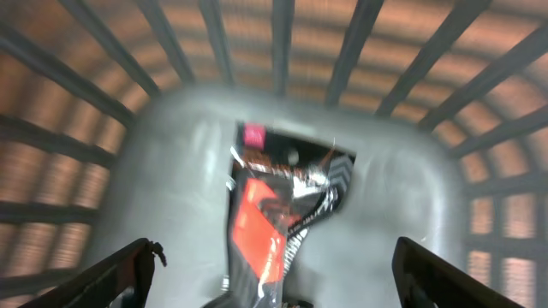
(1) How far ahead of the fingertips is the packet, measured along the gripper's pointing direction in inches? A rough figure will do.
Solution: 3 in.
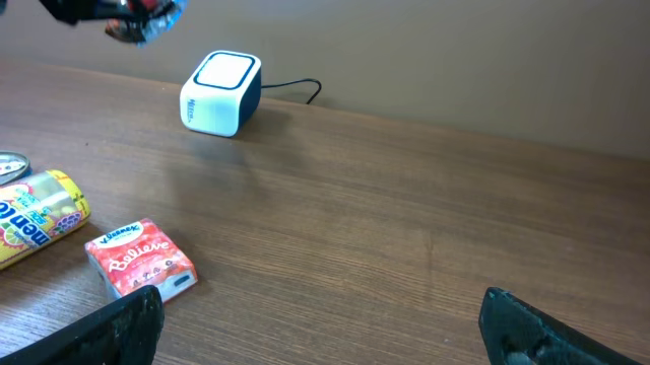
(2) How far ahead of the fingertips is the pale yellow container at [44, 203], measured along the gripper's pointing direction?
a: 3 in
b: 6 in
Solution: b
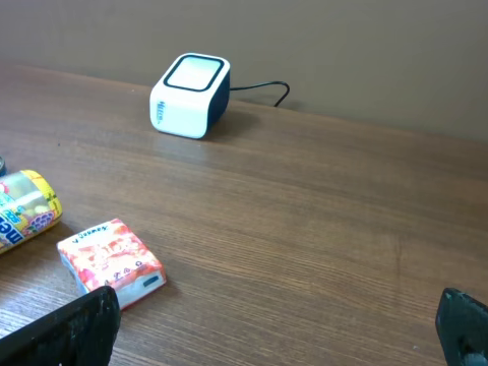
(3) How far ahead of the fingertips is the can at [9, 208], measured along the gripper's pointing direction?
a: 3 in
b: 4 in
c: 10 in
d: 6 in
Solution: d
